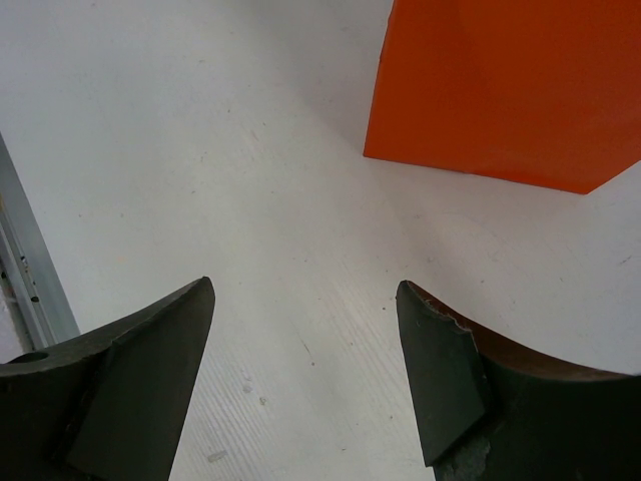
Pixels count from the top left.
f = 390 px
What's the straight distance from the point at 309,362 over to the point at 559,318 in m? Reply in plain English.
approx 0.211 m
What's the straight distance from the point at 533,334 over to the point at 594,32 in m? Reply in plain English.
approx 0.221 m
What's the straight distance from the point at 183,98 over to the point at 259,186 in m? Reply in plain English.
approx 0.124 m
Depth estimate for the point at 533,334, please. Use m. Reply in plain English.
The camera is 0.321 m from the point at 533,334.
Depth to the point at 559,318, please. Use m. Reply in plain English.
0.325 m from the camera.
Report the depth value at the point at 78,22. Use m. Reply in plain English.
Depth: 0.410 m.
What's farther from the viewpoint: the point at 309,362 or the point at 594,32? Reply in plain English.
I think the point at 309,362.
